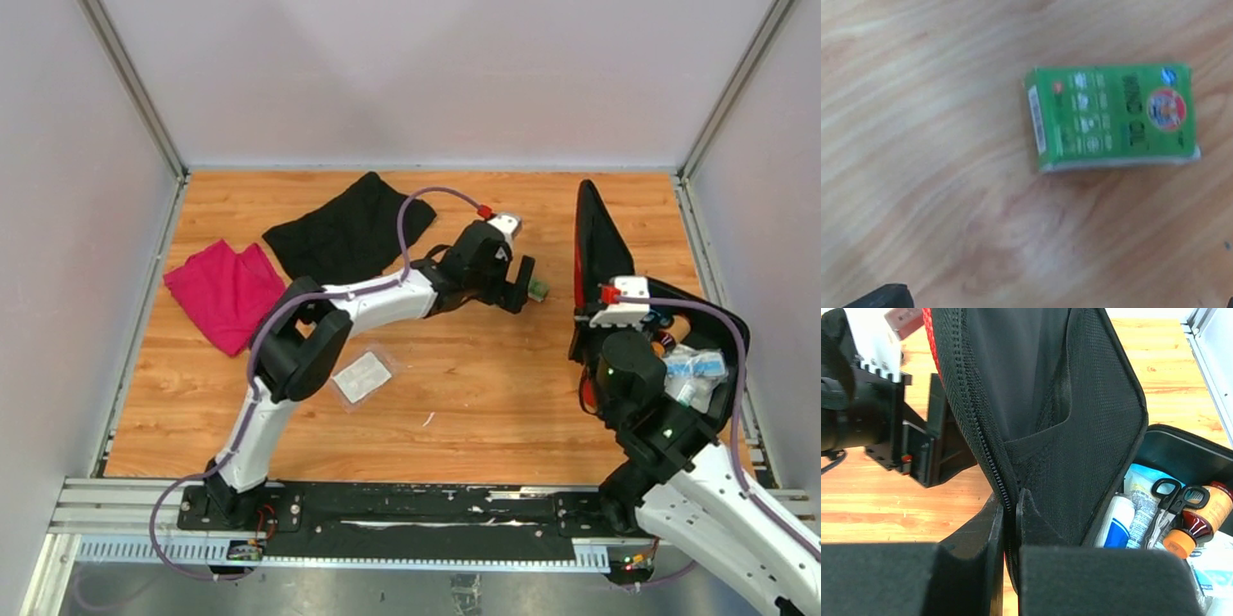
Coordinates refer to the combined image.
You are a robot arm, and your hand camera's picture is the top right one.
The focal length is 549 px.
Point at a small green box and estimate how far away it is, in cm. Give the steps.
Position in the image: (1109, 117)
Edge pixels: (1109, 65), (1115, 166)
Span in pixels = sqrt((1115 - 1109)**2 + (166 - 65)**2) = 101 px
Physical span ~ 3.6 cm
Distance = focal length * physical span / span in pixels = 549 * 3.6 / 101 = 19.6 cm
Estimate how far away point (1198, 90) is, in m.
0.221
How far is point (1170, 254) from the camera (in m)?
0.216
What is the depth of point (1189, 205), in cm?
21.9
